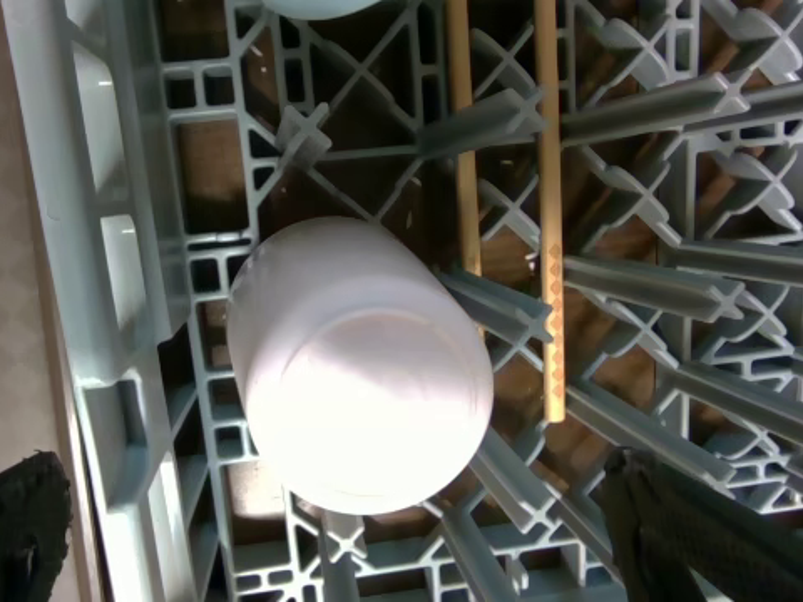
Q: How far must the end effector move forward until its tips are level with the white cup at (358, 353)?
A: 0.030 m
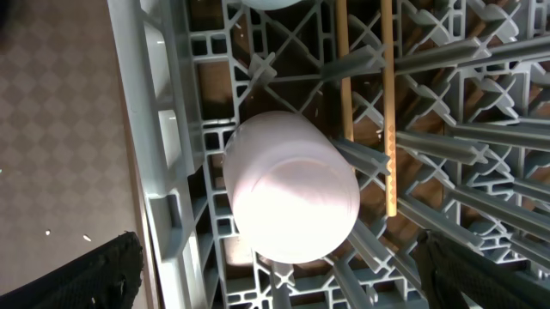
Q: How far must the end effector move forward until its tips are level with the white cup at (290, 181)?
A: 0.030 m
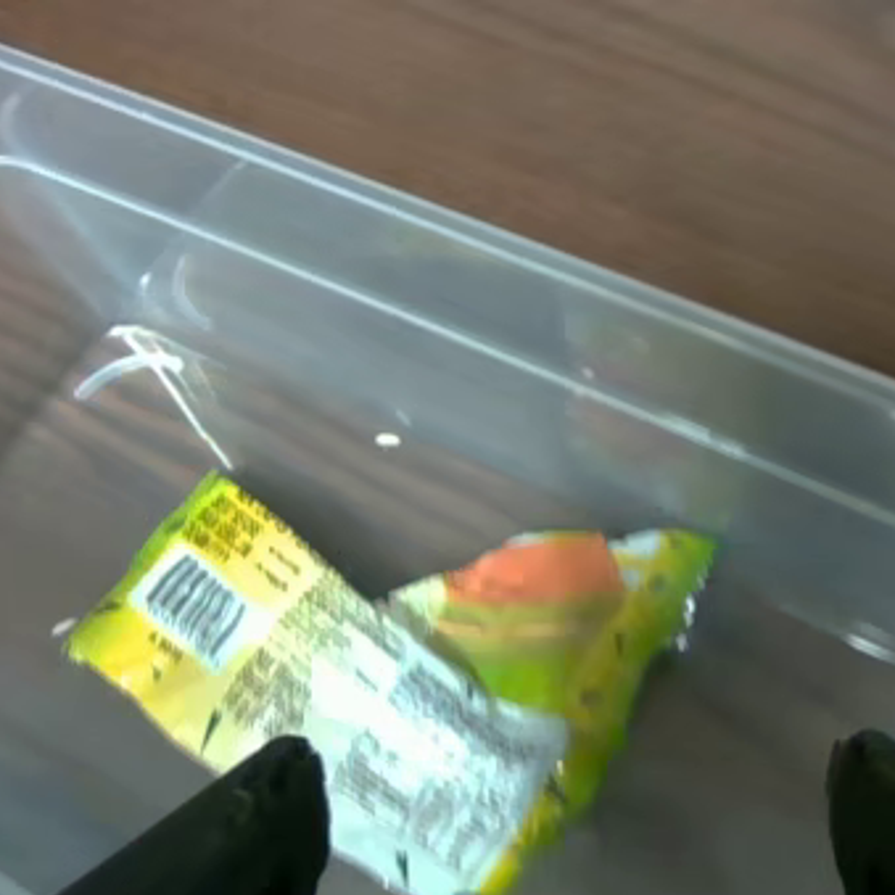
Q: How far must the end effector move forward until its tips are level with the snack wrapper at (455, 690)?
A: 0.074 m
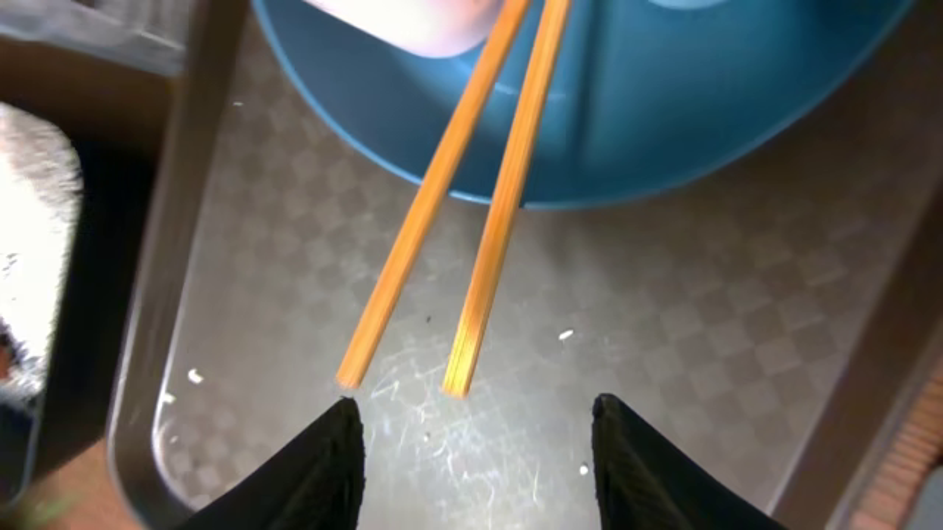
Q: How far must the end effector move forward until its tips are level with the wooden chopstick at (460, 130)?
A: 0.073 m
